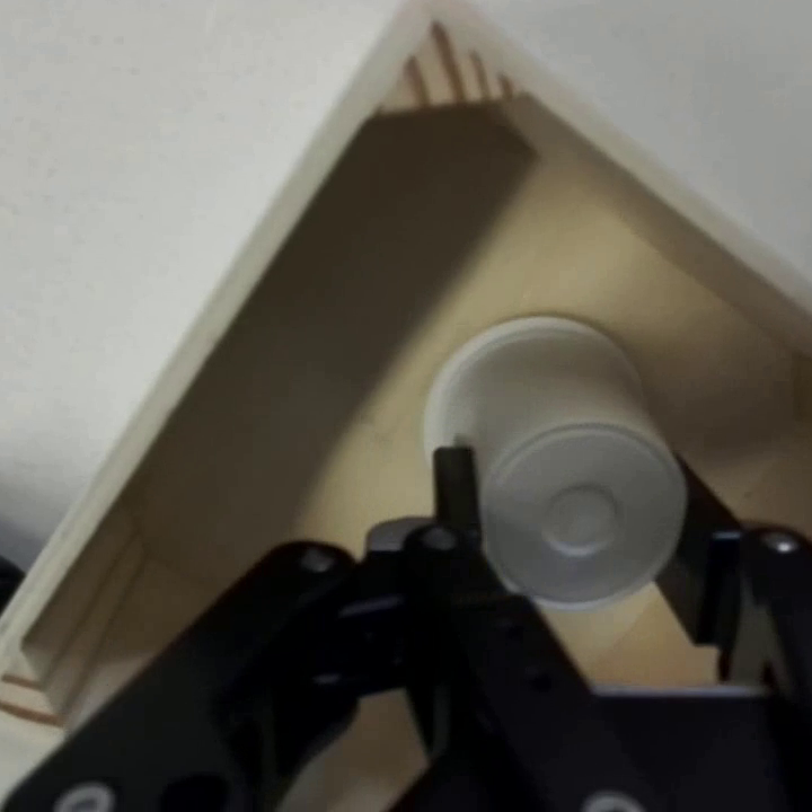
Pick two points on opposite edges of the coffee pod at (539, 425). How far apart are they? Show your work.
True span: about 6.4 cm
Opposite edges: (485, 332), (636, 591)
Apparent span = sqrt((636 - 485)^2 + (591 - 332)^2) = 300 px
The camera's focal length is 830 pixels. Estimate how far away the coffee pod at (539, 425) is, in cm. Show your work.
Depth = focal length * true span / apparent span = 830 * 6.4 / 300 = 17.7 cm
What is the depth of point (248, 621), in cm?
10.5
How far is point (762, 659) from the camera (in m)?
0.101
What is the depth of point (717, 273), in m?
0.177
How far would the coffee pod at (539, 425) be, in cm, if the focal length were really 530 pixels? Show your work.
Depth = focal length * true span / apparent span = 530 * 6.4 / 300 = 11.3 cm
